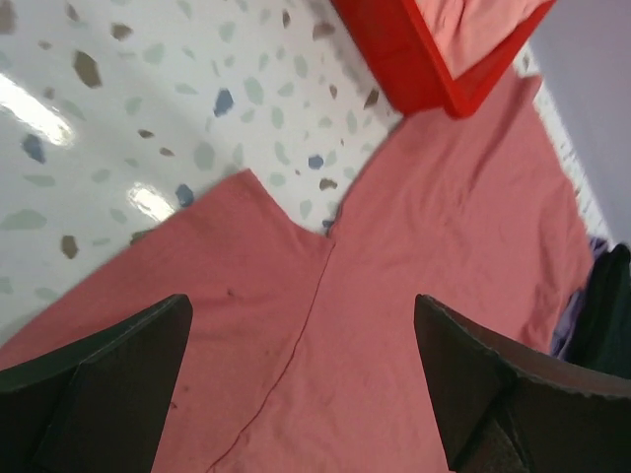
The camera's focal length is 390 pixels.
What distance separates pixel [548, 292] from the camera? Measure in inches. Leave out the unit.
23.0
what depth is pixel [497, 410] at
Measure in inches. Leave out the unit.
3.2
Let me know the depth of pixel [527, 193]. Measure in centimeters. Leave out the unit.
53.6
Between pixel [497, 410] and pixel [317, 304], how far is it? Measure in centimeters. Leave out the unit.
25.5
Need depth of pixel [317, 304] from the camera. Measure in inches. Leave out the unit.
13.1
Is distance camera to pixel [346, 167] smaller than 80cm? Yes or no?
yes
